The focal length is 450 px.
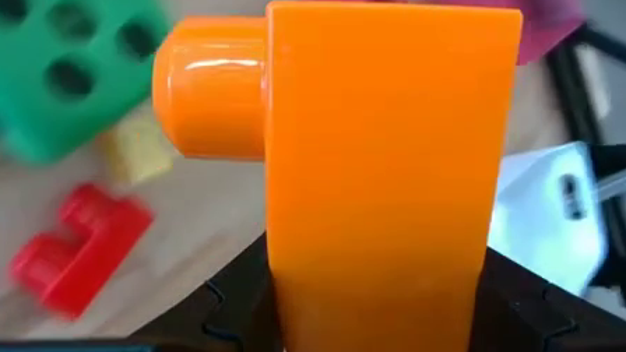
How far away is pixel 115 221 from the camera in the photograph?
22.5cm

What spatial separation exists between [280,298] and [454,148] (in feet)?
0.133

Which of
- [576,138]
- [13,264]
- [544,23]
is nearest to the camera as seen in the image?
[13,264]

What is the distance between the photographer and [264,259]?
8.6 centimetres

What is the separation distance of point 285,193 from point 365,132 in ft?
0.054

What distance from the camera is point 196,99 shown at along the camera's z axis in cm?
7.7

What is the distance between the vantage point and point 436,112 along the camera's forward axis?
68 millimetres

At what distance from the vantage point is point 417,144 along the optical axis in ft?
0.229

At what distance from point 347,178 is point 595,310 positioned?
1.63 inches

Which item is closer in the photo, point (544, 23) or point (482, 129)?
point (482, 129)

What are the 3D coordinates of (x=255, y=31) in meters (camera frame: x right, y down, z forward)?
(-0.010, -0.025, 0.077)

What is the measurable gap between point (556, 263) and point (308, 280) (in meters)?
0.504

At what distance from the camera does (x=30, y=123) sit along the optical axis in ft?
0.552

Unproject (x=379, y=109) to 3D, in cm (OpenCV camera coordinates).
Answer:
(1.0, -1.0, 6.8)

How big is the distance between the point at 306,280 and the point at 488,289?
0.030 meters

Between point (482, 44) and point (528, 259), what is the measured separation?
50.8 centimetres

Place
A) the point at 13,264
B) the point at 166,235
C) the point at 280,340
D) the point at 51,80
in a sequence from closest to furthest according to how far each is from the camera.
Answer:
1. the point at 280,340
2. the point at 51,80
3. the point at 13,264
4. the point at 166,235

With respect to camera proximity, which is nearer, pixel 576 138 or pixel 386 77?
pixel 386 77

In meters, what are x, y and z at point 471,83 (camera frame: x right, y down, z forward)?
(0.024, -0.014, 0.066)

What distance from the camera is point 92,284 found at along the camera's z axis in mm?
218

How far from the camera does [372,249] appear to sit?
0.076 metres

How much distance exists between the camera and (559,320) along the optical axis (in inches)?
2.45

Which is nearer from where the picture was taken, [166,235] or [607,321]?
[607,321]
